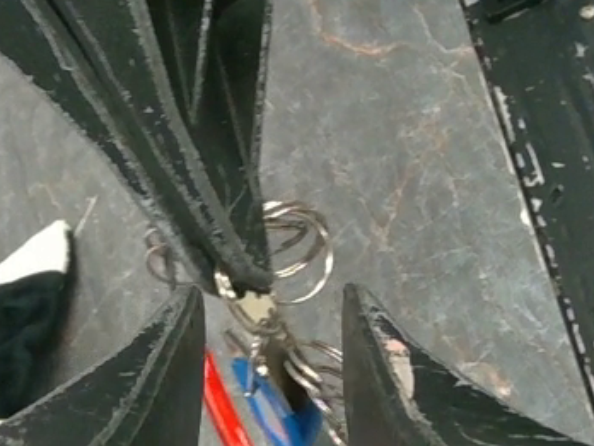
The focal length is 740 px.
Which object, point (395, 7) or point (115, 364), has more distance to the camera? point (395, 7)
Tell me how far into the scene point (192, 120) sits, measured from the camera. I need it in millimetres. 153 millimetres
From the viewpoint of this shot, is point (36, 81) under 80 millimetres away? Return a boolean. false
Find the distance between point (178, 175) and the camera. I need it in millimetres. 149 millimetres
